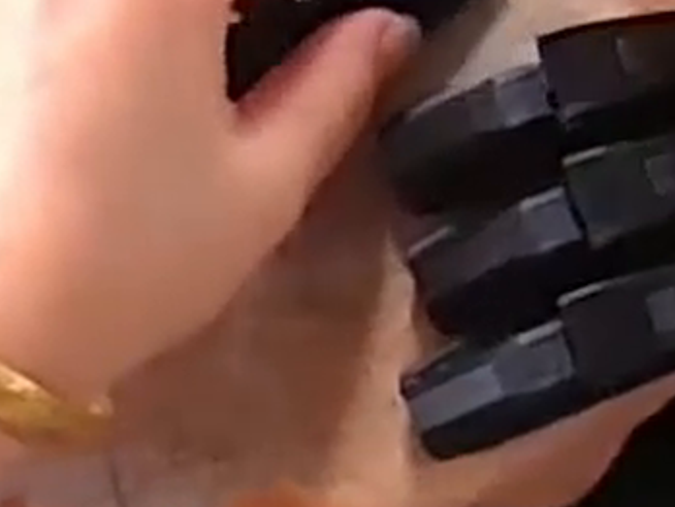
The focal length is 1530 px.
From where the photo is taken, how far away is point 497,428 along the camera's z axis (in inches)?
11.44

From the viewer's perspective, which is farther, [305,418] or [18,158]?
[305,418]

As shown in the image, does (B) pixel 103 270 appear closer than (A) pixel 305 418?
Yes

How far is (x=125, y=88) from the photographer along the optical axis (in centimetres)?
25.3

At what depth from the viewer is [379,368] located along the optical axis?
307 mm

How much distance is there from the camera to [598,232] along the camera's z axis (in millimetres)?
287

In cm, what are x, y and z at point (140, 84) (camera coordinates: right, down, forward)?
(-3.1, -2.7, 25.4)

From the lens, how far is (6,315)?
0.828 ft

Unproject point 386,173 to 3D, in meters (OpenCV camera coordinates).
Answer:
(0.010, -0.016, 0.313)

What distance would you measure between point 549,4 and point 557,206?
0.176ft

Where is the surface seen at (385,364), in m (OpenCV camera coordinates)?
(0.010, 0.022, 0.307)

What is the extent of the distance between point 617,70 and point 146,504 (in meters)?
0.126

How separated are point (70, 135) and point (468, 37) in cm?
10.0

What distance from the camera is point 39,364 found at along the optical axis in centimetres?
25.7

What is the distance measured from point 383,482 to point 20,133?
9.9 centimetres

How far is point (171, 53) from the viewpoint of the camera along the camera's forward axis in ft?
0.840

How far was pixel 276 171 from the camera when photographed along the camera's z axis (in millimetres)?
276

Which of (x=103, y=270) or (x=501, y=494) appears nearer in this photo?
(x=103, y=270)

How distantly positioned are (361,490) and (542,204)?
0.067 m

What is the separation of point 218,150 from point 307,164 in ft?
0.080

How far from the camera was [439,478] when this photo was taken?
0.997ft
